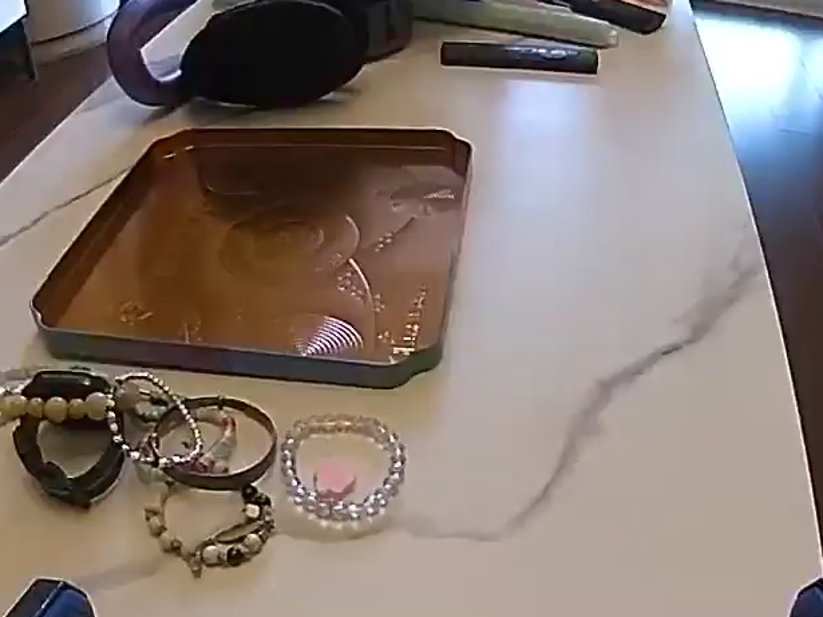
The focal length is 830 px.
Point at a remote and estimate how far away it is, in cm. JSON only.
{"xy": [531, 58], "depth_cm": 74.3}
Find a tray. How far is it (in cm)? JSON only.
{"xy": [242, 250], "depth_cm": 52.8}
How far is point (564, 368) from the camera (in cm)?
44.8
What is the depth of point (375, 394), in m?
0.434
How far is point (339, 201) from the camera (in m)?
0.570
